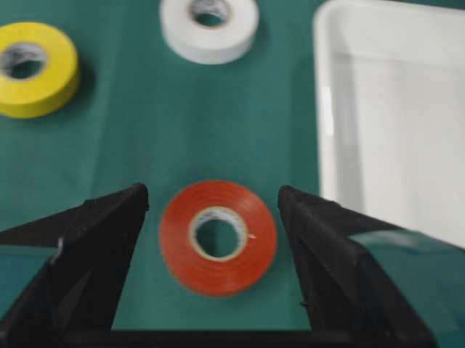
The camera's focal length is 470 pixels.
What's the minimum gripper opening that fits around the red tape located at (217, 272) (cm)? 7.5 cm
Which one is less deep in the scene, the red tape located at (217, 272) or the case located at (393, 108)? the red tape
